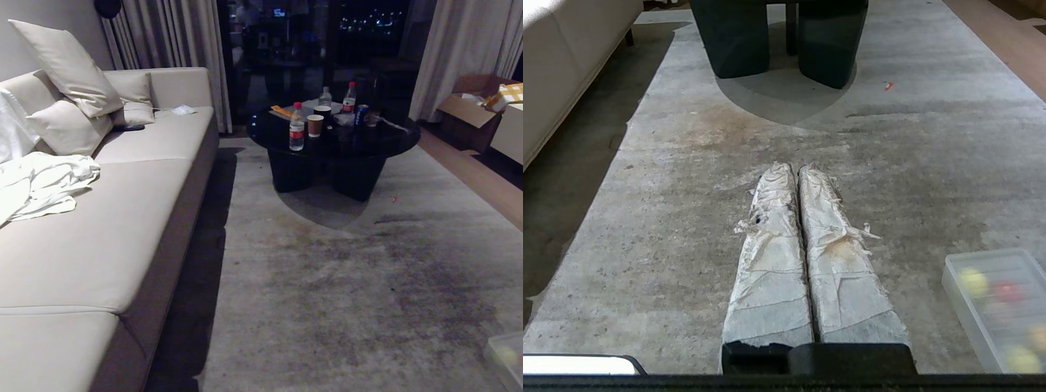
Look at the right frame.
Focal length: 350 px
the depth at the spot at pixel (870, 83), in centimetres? Somewhere near 142.2 cm.
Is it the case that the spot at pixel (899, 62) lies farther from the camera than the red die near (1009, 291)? Yes
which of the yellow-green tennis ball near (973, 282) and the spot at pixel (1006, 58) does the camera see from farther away The spot at pixel (1006, 58) is deeper.
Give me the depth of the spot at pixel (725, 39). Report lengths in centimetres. Roughly 135.2 cm.
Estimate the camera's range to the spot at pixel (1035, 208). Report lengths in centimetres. Maybe 94.2 cm.
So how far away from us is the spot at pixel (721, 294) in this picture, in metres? It's roughly 0.795 m from the lens.
